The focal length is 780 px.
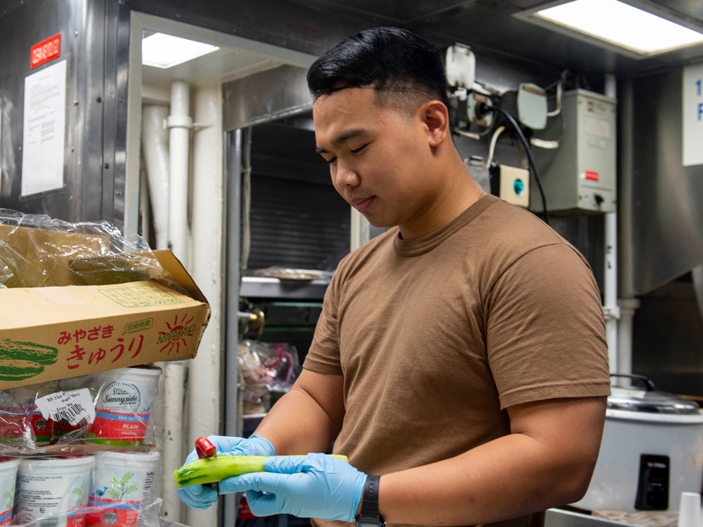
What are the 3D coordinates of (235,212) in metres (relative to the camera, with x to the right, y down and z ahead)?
(-0.43, -0.19, 2.87)

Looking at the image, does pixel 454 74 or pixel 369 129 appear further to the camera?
pixel 454 74

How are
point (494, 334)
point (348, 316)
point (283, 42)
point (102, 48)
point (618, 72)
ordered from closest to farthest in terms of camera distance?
point (494, 334) < point (348, 316) < point (102, 48) < point (283, 42) < point (618, 72)

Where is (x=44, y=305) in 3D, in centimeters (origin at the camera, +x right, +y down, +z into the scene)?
(-52, 7, 131)

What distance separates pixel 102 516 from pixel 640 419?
61.1 inches

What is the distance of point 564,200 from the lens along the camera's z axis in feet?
10.2

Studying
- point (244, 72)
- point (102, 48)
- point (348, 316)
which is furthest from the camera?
point (244, 72)

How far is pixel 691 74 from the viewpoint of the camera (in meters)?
3.17

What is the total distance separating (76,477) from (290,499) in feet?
1.35

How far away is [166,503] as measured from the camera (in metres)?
2.56

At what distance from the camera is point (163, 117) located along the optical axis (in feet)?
9.37

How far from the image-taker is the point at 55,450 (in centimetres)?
133

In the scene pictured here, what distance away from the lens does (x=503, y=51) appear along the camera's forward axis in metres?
3.05

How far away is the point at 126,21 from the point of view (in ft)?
6.69

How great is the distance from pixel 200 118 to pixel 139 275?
1.46 m

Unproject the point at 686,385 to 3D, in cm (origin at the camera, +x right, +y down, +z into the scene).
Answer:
(142, 52, 330)

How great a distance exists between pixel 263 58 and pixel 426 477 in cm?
172

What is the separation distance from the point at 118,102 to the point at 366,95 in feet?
3.04

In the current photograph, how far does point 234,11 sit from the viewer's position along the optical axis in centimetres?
227

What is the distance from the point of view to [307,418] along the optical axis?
160 cm

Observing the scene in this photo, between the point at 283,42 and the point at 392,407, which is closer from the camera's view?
the point at 392,407

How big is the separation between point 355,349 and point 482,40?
179 cm

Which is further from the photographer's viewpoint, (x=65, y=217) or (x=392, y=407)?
(x=65, y=217)
